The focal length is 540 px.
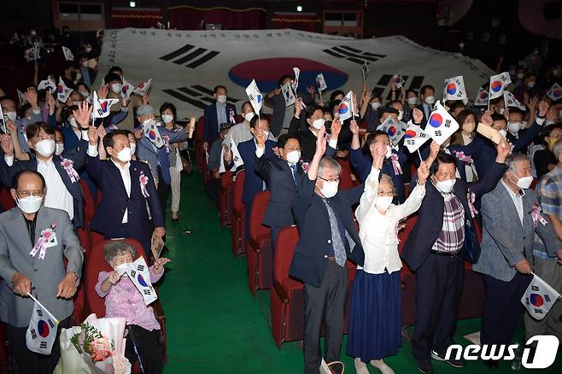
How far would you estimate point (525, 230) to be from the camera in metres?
4.36

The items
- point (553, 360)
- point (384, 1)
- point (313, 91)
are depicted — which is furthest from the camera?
point (384, 1)

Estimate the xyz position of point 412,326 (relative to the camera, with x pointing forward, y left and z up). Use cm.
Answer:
(518, -125, -133)

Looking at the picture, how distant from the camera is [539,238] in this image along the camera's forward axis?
4.58 m

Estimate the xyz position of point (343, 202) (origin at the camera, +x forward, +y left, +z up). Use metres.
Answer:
(4.07, -0.47, -0.12)

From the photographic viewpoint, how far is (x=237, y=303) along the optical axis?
18.1 ft

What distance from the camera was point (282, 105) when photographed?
796 centimetres

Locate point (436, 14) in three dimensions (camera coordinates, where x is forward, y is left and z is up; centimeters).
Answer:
(2678, -767, 851)

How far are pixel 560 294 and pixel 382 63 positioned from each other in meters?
9.40

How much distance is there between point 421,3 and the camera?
2705cm

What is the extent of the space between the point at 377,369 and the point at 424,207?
1422mm

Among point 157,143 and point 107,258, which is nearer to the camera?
point 107,258

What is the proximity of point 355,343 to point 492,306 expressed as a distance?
118cm

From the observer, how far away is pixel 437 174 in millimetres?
4121

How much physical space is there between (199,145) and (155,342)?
6198 mm

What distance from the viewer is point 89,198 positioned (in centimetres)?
576

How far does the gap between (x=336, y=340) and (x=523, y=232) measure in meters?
1.73

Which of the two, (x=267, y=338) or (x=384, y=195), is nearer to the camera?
(x=384, y=195)

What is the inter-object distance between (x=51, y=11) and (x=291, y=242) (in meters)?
23.5

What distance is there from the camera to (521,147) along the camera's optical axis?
662cm

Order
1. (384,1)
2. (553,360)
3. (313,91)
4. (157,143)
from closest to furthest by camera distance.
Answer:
(553,360), (157,143), (313,91), (384,1)

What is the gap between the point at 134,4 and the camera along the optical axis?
25266 millimetres

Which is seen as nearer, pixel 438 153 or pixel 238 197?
pixel 438 153
